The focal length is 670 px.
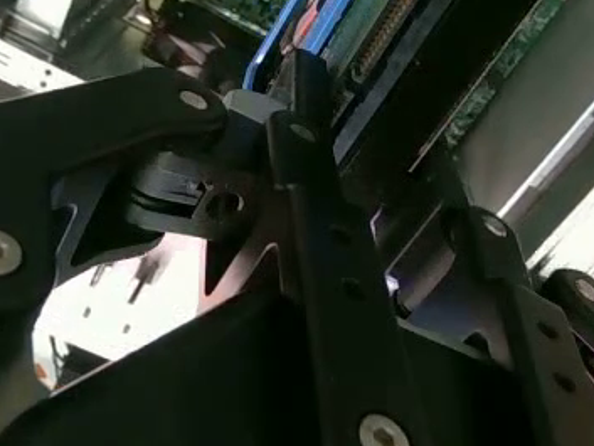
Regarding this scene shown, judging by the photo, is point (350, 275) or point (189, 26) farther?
point (189, 26)

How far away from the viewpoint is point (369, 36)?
0.132 metres

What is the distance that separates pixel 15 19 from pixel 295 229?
0.897ft

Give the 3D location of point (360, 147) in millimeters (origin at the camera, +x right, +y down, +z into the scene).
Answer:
(13, -16, 138)

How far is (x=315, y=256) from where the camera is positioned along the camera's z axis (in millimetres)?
85

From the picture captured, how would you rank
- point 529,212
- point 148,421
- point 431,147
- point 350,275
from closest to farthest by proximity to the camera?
point 148,421 → point 350,275 → point 431,147 → point 529,212

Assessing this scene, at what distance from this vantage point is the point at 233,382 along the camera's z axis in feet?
0.239

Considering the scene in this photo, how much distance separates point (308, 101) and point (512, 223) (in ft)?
0.758

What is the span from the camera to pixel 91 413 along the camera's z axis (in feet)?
0.208

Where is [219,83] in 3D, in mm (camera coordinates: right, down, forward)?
(-40, -72, 341)

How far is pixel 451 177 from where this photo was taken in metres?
0.138

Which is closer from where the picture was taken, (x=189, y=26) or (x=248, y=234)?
(x=248, y=234)

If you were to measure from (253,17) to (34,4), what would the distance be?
0.558ft

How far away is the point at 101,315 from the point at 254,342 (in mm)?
589

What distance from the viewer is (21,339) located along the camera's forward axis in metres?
0.071

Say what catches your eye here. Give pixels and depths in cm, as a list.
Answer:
- disk (431, 4): 12.3 cm

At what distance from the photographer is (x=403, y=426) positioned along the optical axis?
69mm

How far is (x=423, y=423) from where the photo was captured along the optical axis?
0.071m
